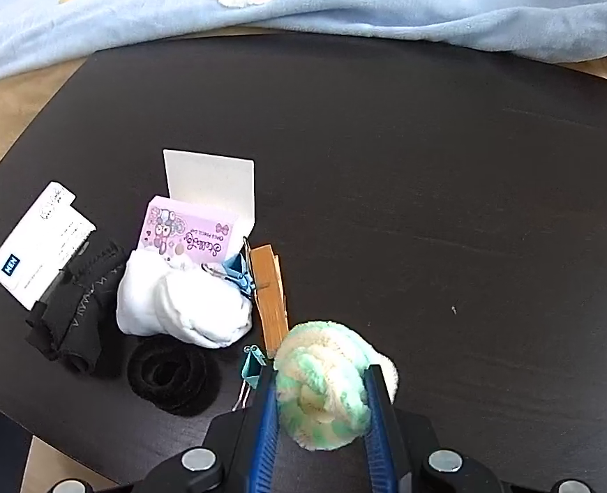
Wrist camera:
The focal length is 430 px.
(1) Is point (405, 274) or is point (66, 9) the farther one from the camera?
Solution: Point (66, 9).
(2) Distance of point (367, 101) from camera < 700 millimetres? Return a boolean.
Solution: True
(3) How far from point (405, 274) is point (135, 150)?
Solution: 228 millimetres.
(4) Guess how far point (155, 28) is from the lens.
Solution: 420 millimetres.
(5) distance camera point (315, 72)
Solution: 336 millimetres.
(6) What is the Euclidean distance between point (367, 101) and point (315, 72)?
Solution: 61 millimetres.
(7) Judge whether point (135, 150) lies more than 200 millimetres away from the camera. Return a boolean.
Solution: True
